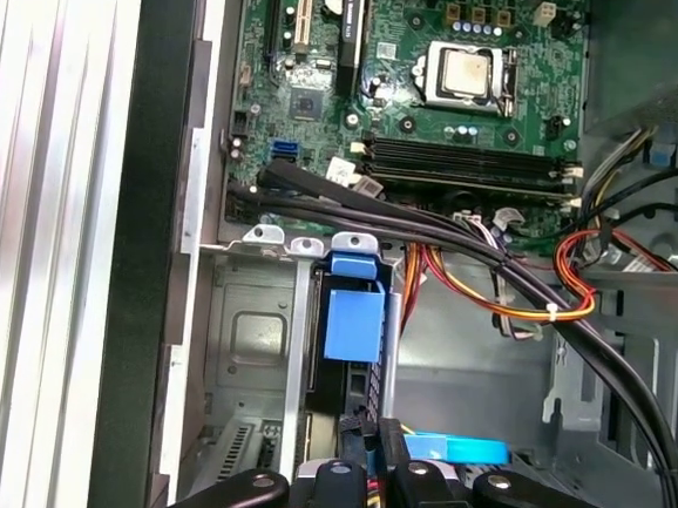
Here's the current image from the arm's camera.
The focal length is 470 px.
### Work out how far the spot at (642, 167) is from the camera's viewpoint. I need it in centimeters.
about 34.0 centimeters

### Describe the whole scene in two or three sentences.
The photo looks down into an open computer case, with a green circuit board at the top holding a processor and memory slots. Thick black cables and a bundle of red, yellow and orange wires cross the middle, near some blue plastic parts. Black gripper fingers reach in from the bottom edge, and ridged silvery metal runs down the left side.

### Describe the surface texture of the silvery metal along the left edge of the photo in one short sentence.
It is shiny metal with long, straight ridges running along its length.

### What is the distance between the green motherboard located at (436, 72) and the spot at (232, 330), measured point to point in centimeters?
about 22.9 centimeters

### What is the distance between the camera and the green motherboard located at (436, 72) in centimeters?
about 32.0 centimeters

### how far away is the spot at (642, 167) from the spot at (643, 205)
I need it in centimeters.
about 2.9 centimeters

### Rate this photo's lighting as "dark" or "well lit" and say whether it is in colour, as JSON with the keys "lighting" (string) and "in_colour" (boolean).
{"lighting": "well lit", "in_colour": true}

